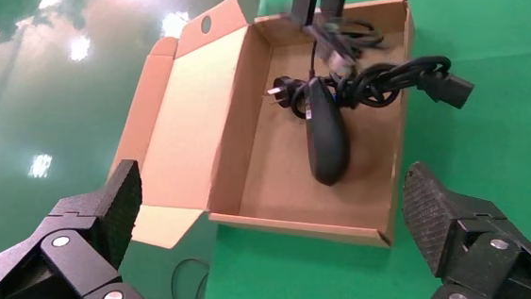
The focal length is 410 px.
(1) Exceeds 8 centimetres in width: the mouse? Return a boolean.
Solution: False
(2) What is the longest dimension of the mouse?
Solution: Around 9.4 centimetres
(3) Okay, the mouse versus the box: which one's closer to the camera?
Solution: The mouse
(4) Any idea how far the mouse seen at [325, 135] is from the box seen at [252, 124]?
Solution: Around 12.6 centimetres
